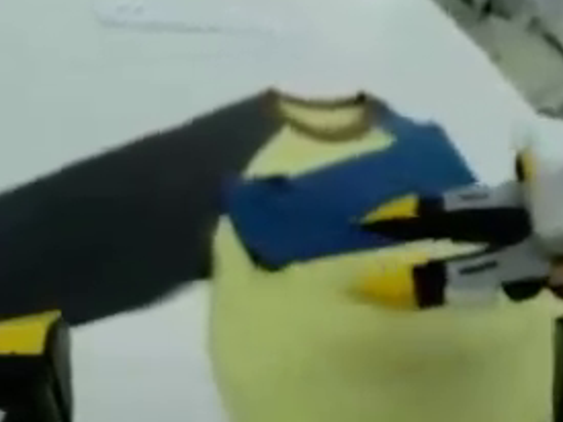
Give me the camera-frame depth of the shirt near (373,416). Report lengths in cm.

28.4 cm

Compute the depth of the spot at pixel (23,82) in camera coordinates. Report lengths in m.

0.349 m

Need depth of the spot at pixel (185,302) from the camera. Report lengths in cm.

29.5 cm

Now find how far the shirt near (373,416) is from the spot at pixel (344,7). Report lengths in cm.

63.0 cm

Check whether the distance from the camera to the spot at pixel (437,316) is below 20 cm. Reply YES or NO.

NO

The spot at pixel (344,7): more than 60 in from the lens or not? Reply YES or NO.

NO

